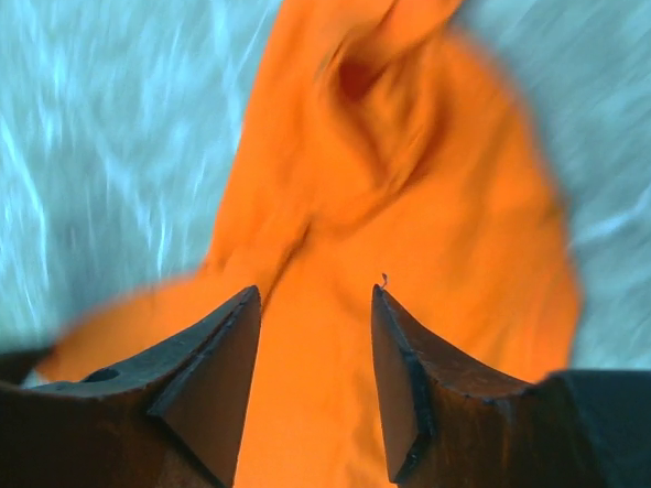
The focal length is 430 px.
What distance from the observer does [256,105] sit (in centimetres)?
25.1

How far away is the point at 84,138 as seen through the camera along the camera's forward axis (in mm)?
347

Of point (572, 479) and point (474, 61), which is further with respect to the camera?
point (474, 61)

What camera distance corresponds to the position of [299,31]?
0.230 m

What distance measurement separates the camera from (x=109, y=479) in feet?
0.189

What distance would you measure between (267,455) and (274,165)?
219mm

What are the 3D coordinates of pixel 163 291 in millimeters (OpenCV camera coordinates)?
(-126, 37, 337)

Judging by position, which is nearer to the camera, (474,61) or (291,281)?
(474,61)

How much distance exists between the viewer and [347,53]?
0.642 feet

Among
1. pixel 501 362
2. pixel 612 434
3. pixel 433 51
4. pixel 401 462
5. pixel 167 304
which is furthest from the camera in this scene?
pixel 167 304

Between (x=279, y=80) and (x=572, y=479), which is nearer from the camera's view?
(x=572, y=479)

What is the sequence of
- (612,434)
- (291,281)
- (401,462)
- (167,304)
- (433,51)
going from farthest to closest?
1. (167,304)
2. (291,281)
3. (433,51)
4. (401,462)
5. (612,434)

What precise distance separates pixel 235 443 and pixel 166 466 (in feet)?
0.170

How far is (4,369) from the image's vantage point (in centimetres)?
36.3

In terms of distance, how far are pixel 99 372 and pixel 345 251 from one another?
0.602ft

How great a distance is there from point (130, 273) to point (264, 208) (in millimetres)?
156

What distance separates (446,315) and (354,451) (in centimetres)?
12.1

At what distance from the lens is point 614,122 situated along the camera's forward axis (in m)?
0.191

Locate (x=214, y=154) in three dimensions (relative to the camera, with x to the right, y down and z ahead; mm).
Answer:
(-75, -60, 292)

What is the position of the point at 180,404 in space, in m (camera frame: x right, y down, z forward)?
(-0.025, 0.028, 0.075)

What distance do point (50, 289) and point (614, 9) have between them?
1.558 ft

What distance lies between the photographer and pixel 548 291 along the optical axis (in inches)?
8.31

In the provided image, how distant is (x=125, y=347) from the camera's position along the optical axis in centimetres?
36.6
